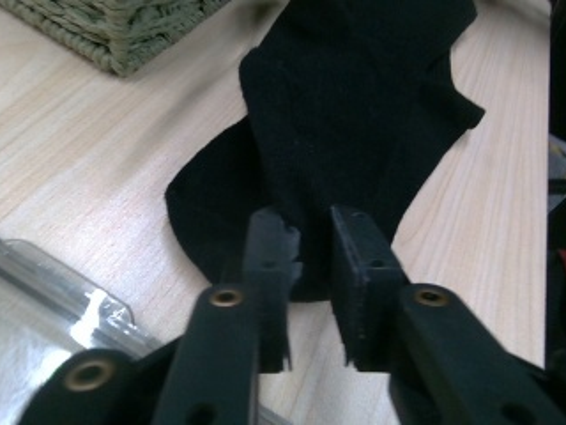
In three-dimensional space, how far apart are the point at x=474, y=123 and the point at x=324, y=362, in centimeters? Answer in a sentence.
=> Measured in 3D, the distance from the point at x=474, y=123 to the point at x=324, y=362 is 16.1 centimeters.
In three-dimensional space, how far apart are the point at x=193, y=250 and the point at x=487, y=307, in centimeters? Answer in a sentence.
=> Measured in 3D, the distance from the point at x=193, y=250 to the point at x=487, y=307 is 12.2 centimeters.
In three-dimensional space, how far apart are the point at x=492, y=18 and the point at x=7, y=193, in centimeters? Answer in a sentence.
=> Measured in 3D, the distance from the point at x=492, y=18 to the point at x=7, y=193 is 34.8 centimeters.
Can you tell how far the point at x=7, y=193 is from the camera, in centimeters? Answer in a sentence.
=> The point at x=7, y=193 has a depth from the camera of 11.6 centimeters.
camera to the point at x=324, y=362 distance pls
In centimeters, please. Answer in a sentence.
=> The camera sees the point at x=324, y=362 at a depth of 12.4 centimeters.
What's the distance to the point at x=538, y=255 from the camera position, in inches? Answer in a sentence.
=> The point at x=538, y=255 is at a depth of 7.3 inches.
